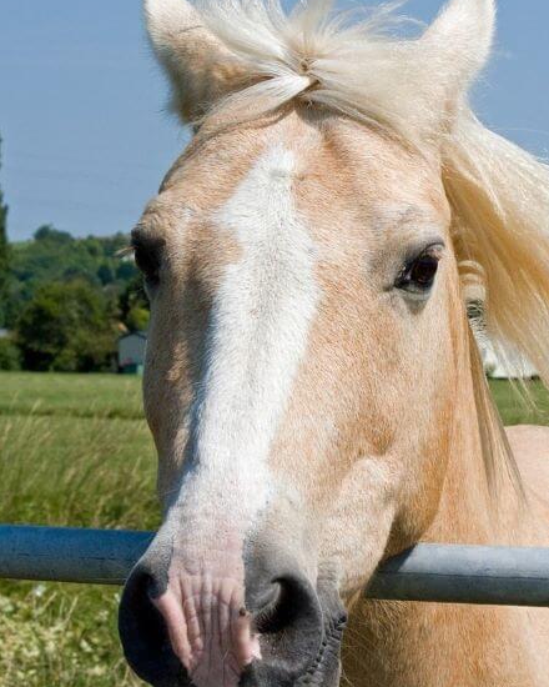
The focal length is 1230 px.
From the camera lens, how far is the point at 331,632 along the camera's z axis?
186 cm

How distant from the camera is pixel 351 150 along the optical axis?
2.23 meters

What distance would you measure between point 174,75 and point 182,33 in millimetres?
94

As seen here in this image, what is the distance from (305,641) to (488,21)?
5.18 ft

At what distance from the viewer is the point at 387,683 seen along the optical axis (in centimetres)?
223

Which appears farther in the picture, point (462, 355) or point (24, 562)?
point (462, 355)

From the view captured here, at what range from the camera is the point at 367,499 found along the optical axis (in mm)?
2056

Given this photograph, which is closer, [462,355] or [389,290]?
[389,290]

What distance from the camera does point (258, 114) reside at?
7.62 feet

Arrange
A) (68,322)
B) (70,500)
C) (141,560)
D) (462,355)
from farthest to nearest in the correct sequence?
1. (68,322)
2. (70,500)
3. (462,355)
4. (141,560)

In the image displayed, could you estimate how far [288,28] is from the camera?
2461 mm

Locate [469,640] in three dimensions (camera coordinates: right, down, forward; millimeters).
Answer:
(371, 564, 2306)

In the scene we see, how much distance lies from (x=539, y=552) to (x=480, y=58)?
129 cm

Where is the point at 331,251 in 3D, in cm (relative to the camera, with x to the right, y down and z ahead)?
(9, -15, 204)

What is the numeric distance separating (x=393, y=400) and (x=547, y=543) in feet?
2.85

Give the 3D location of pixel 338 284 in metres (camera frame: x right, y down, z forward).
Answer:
(0.11, -0.10, 2.03)

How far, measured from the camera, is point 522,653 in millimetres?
2364

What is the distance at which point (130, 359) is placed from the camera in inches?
3052

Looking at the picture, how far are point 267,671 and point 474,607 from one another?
770 mm

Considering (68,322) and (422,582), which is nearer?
(422,582)

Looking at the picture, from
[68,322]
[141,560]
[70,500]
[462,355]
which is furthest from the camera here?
[68,322]

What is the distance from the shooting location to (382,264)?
211 cm

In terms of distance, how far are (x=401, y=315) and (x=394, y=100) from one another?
1.46 feet
